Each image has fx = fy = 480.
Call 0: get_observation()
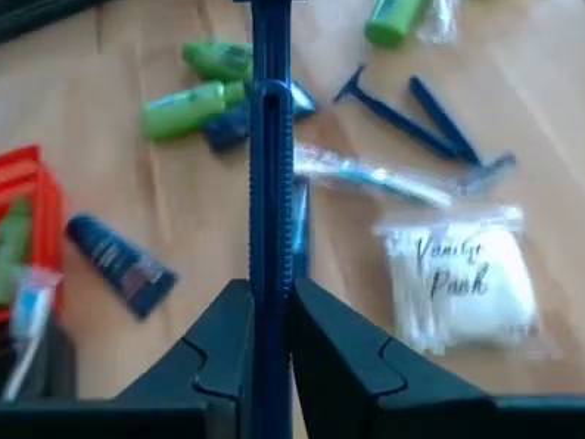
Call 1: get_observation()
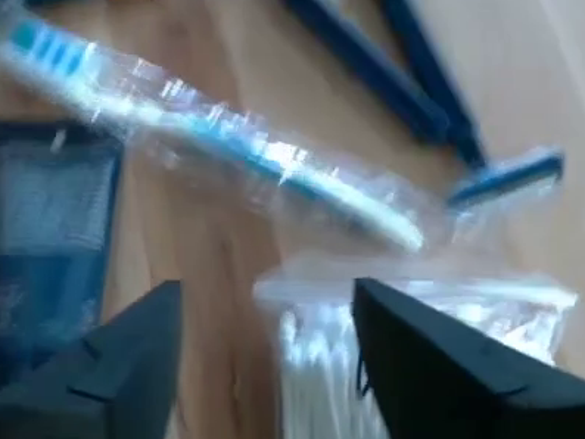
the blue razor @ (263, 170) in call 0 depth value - 9.9cm
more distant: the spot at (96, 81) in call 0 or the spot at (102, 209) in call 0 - the spot at (96, 81) in call 0
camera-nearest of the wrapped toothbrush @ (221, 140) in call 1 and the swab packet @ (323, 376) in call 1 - the swab packet
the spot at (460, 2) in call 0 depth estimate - 45.0cm
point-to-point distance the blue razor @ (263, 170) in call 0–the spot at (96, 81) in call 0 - 45.8cm
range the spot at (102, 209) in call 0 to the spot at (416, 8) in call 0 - 33.4cm
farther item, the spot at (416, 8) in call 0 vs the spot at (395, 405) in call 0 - the spot at (416, 8) in call 0
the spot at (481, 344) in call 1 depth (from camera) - 7.7cm
